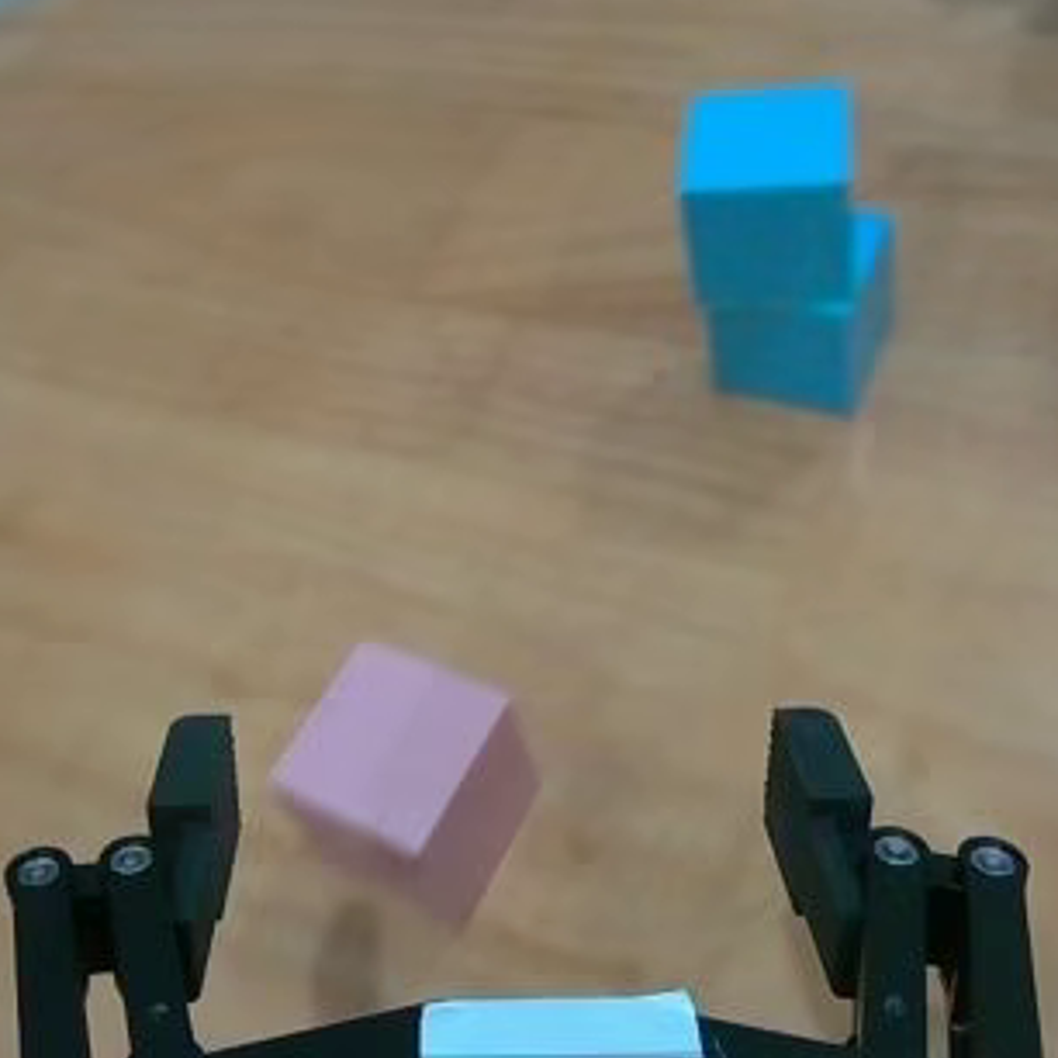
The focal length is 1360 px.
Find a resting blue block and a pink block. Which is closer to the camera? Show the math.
Resting blue block: at (765, 157), depth ≈ 24.7 cm
Pink block: at (413, 779), depth ≈ 21.2 cm
Depths: 21.2 < 24.7
Closer to the camera: pink block
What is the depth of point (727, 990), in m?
0.208
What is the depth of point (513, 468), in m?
0.291
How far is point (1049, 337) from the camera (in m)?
0.279
